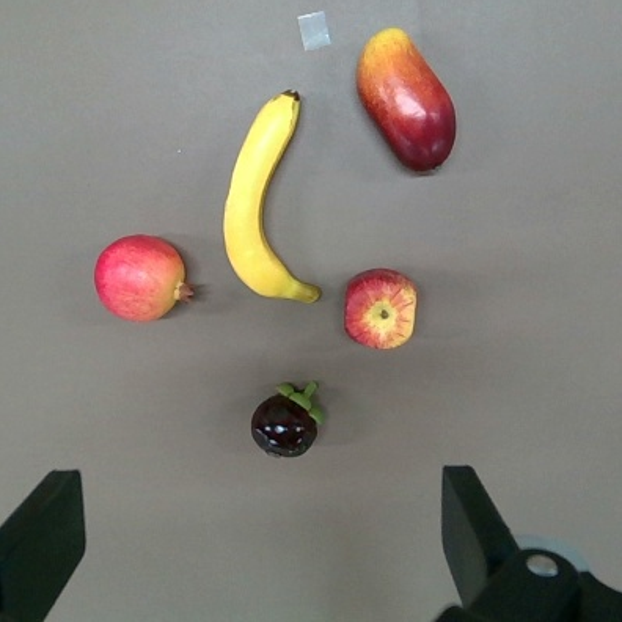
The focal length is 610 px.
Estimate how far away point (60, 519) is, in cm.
13.7
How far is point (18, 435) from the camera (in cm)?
62.4
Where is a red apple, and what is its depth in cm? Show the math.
Location: (382, 296)
Endpoints: (380, 269), (380, 347)
Apparent size = 347 − 269 = 78 px
Physical size ≈ 6.7 cm
Distance from the camera = focal length × physical size / apparent size = 610 × 6.7 / 78 = 52.4 cm
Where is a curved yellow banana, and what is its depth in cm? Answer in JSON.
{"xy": [256, 261], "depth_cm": 54.1}
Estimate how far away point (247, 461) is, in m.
0.611
